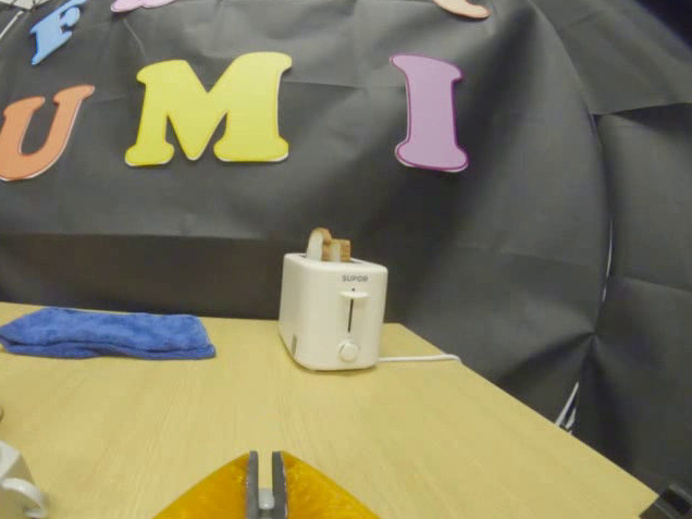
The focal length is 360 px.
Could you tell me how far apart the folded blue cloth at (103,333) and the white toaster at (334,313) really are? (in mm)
around 362 millimetres

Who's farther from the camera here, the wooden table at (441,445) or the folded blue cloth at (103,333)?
the folded blue cloth

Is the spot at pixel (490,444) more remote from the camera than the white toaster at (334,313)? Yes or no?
no

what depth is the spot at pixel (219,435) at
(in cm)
around 28.3 centimetres

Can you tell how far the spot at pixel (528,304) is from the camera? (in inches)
around 30.1 inches

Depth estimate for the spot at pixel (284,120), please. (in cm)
around 71.6 centimetres

